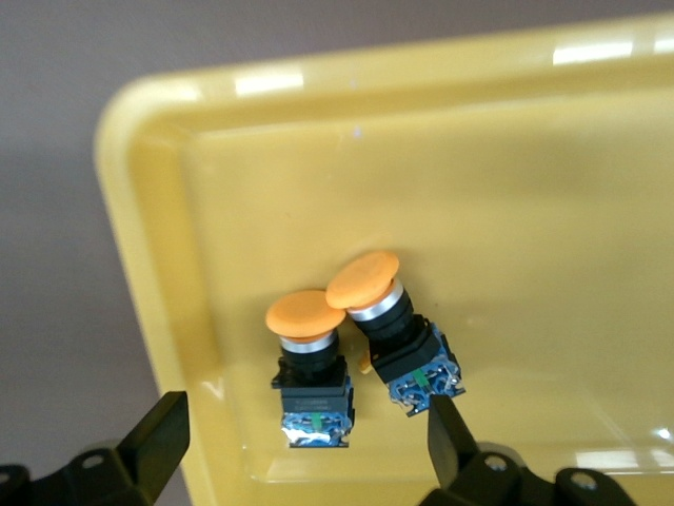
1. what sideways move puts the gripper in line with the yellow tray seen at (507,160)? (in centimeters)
For the yellow tray: 9.0 centimetres to the right.
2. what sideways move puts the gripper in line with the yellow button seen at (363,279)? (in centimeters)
For the yellow button seen at (363,279): 2.2 centimetres to the right.
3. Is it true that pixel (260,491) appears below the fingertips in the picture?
Yes.
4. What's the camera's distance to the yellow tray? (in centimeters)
19.2 centimetres.
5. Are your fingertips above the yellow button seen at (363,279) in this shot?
No.
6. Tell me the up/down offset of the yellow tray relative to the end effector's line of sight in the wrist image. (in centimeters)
The yellow tray is 10.0 centimetres up.
